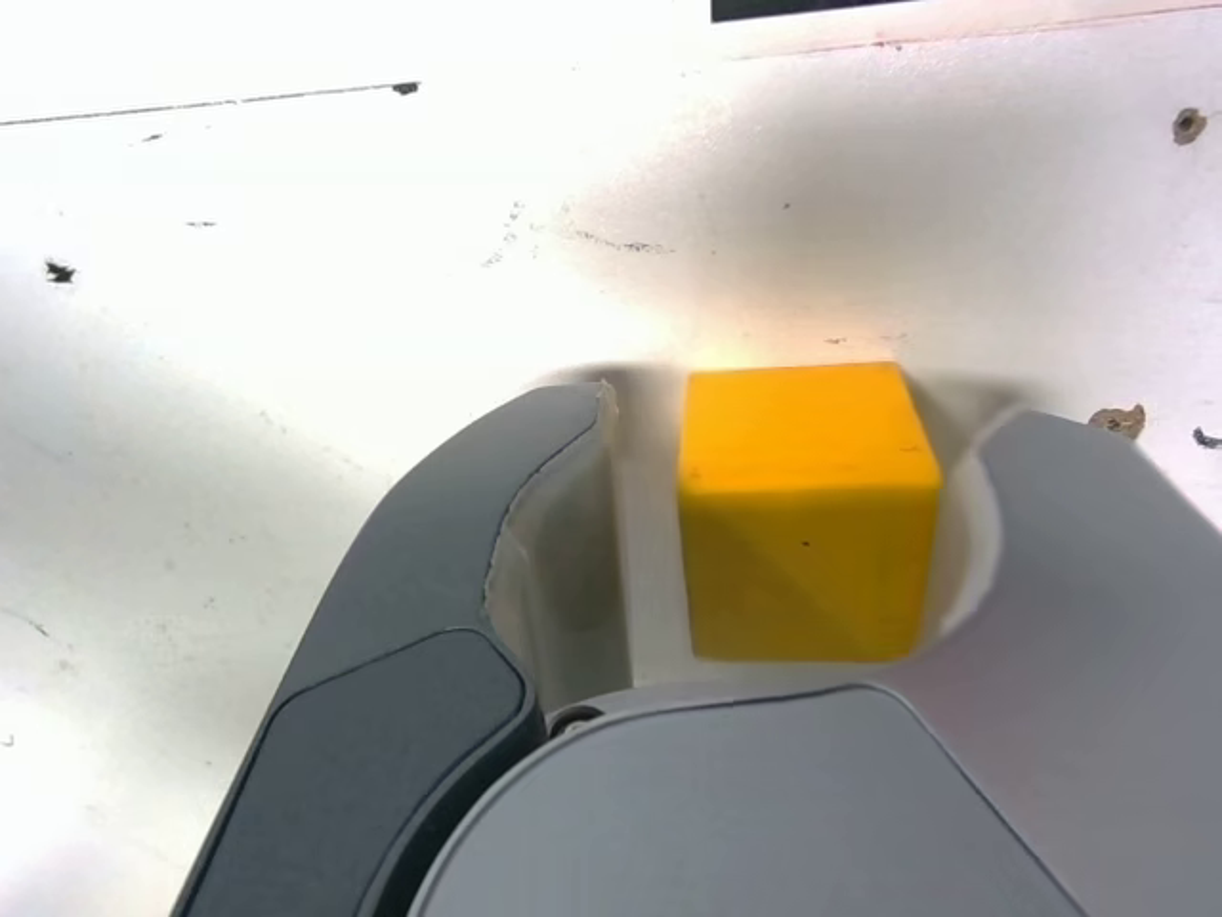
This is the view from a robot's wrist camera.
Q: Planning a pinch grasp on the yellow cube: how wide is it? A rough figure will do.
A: About 4 cm.
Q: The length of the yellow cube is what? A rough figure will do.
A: My estimate is 5 cm.
